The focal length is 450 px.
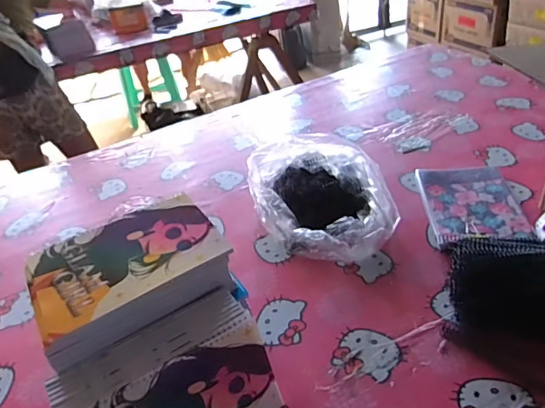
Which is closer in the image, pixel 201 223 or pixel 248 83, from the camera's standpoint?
pixel 201 223

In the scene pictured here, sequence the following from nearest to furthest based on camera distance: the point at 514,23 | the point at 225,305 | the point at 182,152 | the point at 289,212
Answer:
1. the point at 225,305
2. the point at 289,212
3. the point at 182,152
4. the point at 514,23

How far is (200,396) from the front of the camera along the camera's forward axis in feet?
1.578

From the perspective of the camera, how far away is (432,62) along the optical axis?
4.466ft

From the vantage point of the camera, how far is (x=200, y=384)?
477 mm

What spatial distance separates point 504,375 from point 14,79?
1732mm

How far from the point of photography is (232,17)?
2.094 meters

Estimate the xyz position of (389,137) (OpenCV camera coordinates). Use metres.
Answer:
(0.271, -0.155, 1.026)

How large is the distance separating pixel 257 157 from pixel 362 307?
379mm

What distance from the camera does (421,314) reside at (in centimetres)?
61.4

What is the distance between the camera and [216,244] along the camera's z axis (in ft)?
1.691

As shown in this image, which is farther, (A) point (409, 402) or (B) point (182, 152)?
(B) point (182, 152)

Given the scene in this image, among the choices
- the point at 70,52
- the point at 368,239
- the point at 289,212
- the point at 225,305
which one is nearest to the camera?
the point at 225,305

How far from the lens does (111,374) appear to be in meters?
0.448

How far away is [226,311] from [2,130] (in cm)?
151.6

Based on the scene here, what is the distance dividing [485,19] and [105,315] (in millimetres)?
2586

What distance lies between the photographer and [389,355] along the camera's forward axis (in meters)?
0.574

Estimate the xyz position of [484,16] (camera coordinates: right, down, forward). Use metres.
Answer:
(1.149, -1.017, 2.375)

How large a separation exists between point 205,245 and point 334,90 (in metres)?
0.843

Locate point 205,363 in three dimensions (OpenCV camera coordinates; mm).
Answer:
(-69, 167, 471)

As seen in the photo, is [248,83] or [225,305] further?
[248,83]

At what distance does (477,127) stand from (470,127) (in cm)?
1.7

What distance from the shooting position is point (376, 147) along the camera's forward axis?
39.34 inches
